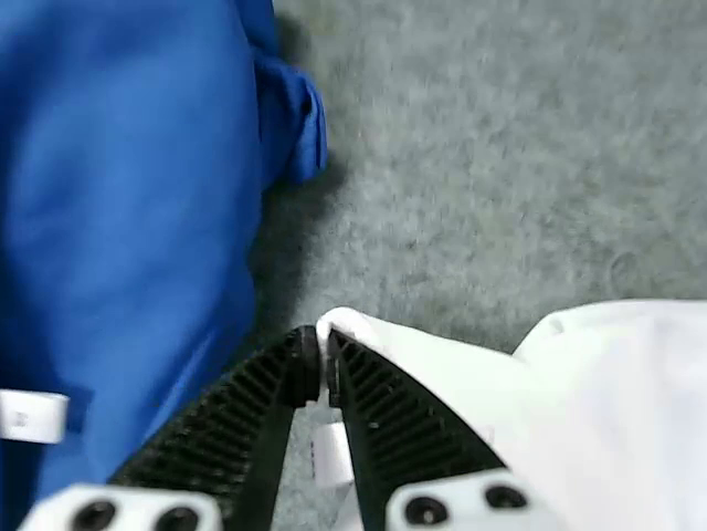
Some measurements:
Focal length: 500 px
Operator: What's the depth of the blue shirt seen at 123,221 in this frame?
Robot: Somewhere near 5.4 inches.
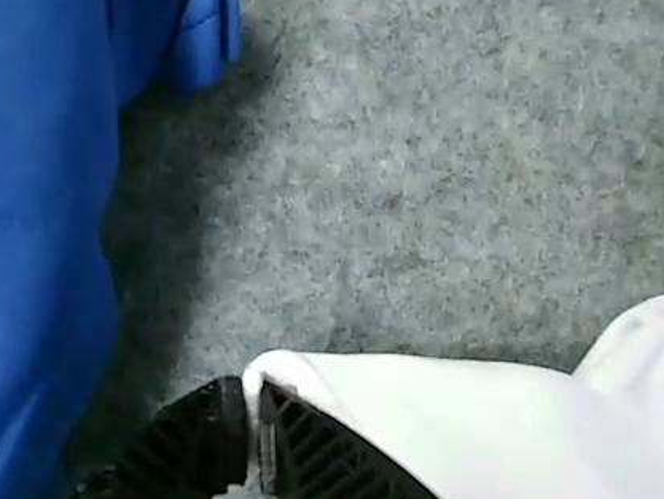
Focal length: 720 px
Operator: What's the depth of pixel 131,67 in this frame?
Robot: Somewhere near 5.1 inches.
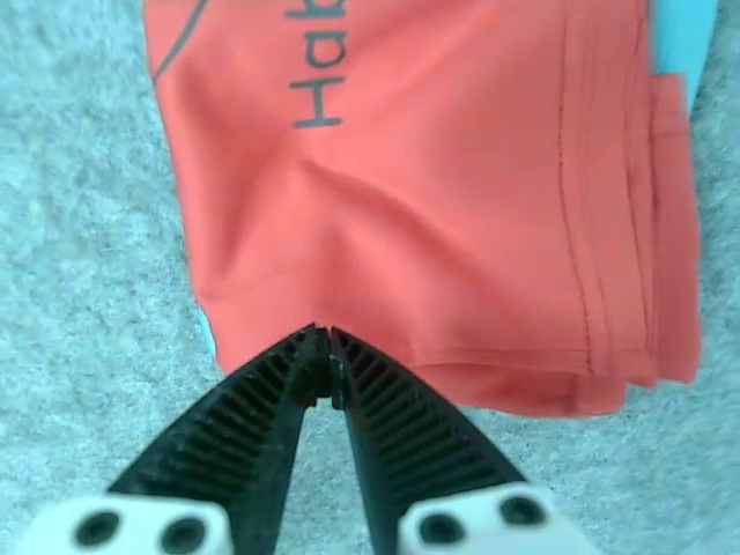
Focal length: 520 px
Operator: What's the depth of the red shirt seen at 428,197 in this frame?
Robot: Somewhere near 6.5 inches.
